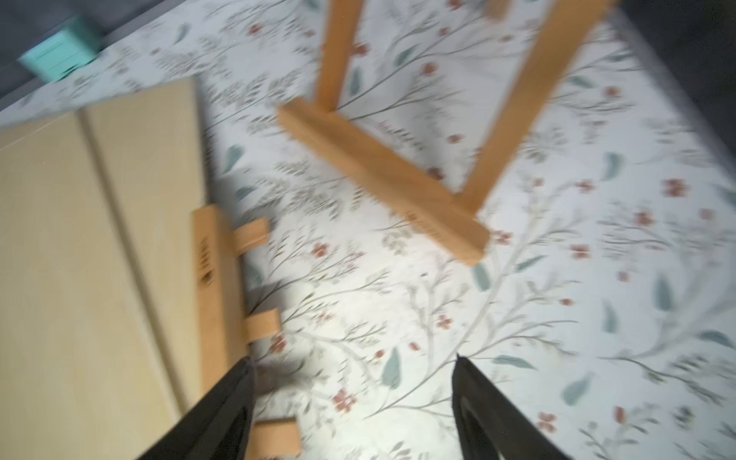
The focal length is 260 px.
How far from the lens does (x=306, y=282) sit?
0.820 feet

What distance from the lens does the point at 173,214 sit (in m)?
0.227

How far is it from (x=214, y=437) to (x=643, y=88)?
1.246 ft

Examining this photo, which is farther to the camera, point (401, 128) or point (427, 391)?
point (401, 128)

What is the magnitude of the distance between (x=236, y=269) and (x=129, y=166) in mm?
141

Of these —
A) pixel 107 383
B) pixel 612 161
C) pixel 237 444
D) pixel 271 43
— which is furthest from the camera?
pixel 271 43

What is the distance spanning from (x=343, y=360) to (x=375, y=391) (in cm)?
3.7

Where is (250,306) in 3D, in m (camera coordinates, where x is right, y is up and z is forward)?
(-0.103, -0.073, 0.253)

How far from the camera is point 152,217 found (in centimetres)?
22.6

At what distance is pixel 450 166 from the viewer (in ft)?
0.814

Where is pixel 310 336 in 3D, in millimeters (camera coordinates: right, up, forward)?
(-43, -96, 242)

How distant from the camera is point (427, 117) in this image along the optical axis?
258 mm

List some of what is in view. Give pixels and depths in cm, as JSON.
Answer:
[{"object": "flat easel", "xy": [216, 278], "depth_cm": 19.6}, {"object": "boards", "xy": [79, 238], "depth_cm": 22.1}]

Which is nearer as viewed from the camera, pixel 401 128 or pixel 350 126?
pixel 350 126

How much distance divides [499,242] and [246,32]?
1.144 feet

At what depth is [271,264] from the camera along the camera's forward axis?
257 millimetres

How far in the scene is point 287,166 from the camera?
27.0 centimetres

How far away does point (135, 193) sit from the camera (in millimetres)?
233
